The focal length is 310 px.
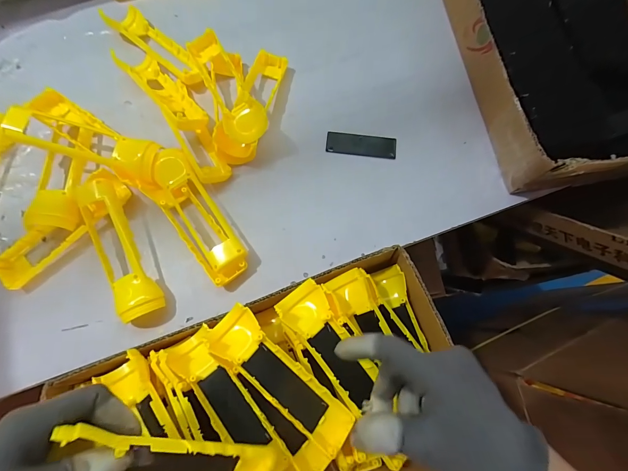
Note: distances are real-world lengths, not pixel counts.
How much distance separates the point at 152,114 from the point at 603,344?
703mm

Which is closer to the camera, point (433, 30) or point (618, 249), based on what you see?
point (618, 249)

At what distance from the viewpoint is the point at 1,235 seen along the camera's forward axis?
37.5cm

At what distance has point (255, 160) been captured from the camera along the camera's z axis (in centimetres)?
39.8

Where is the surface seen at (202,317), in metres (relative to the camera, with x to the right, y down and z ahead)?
(-0.129, 0.095, 0.355)

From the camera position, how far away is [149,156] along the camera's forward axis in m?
0.361

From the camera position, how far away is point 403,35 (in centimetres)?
46.8

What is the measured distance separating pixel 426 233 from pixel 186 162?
30.6 cm

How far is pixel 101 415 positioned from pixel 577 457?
1.700 ft

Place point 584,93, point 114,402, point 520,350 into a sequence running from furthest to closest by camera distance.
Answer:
point 520,350, point 584,93, point 114,402

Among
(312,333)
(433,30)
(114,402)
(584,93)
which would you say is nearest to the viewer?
(114,402)

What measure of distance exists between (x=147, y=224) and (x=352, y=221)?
256mm

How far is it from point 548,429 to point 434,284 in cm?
29.3

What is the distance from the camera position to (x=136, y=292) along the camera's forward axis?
33.7 centimetres

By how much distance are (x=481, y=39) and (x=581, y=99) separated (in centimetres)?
14.7

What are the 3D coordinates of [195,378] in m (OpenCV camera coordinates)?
(-0.124, 0.149, 0.321)

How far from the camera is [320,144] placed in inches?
16.05

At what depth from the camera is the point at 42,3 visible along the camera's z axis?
48.0cm

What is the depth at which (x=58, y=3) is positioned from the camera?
19.23 inches

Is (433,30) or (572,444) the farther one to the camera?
(433,30)

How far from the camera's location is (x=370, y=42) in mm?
475

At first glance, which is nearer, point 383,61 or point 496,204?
point 496,204

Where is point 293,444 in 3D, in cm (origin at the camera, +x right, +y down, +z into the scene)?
(-2.0, 20.3, 29.8)
